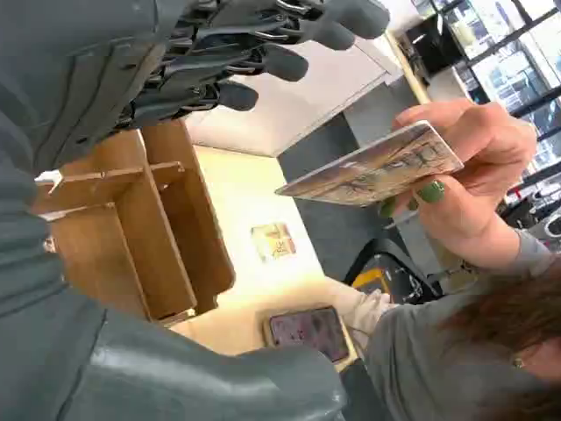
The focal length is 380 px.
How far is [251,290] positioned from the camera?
46.3cm

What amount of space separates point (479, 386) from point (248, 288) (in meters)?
0.397

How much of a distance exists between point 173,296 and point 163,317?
23mm

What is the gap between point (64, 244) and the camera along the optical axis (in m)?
0.262

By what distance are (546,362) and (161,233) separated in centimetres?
55.5

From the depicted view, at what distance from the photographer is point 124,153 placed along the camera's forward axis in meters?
0.270

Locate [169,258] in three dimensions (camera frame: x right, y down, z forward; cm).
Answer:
(-7.1, 3.1, 24.9)

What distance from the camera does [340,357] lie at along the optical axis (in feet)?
1.687

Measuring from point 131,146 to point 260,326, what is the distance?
10.52 inches

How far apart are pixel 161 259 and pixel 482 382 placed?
1.770 ft

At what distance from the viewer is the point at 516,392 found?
515mm

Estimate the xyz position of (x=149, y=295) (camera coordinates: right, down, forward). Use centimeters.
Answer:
(-9.1, 5.9, 27.0)

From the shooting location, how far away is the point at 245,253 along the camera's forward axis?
48.9 cm

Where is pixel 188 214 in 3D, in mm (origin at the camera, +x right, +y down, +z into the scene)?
(-66, 3, 281)

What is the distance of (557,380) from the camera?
488mm

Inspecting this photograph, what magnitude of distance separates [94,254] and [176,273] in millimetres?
65

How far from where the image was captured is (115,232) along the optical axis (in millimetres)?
281

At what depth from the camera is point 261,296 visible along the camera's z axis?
0.474 metres
